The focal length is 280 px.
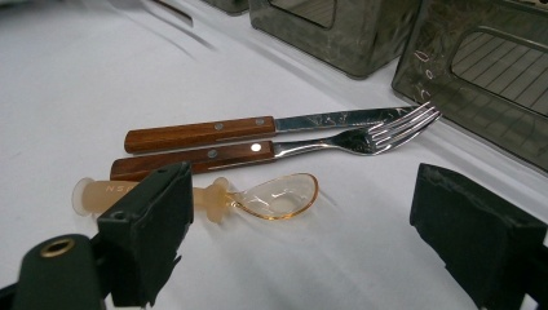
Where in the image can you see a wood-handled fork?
(194, 159)

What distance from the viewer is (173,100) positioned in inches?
8.71

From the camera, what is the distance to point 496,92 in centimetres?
15.9

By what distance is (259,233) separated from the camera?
14.4 cm

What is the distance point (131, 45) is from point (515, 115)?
12.72 inches

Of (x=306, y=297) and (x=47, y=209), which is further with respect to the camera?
(x=47, y=209)

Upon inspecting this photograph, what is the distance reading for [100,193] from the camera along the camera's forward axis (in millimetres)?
145

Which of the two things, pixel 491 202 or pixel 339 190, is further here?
pixel 339 190

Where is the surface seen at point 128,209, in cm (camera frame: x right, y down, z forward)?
(-3.3, 1.3, 6.4)

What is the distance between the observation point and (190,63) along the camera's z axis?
256 millimetres

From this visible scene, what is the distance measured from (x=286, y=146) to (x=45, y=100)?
0.686ft

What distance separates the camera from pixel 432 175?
86 mm

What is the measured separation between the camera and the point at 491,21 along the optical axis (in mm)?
144

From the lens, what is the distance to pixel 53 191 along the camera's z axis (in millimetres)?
168

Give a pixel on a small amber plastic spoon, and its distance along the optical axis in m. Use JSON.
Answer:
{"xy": [278, 196], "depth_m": 0.157}

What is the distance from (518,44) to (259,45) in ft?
0.645

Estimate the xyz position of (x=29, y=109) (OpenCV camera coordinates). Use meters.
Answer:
(-0.197, -0.037, 0.225)

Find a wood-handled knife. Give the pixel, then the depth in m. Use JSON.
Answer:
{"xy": [199, 134], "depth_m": 0.180}

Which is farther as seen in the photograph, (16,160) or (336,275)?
(16,160)

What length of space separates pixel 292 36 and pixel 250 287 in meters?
0.215
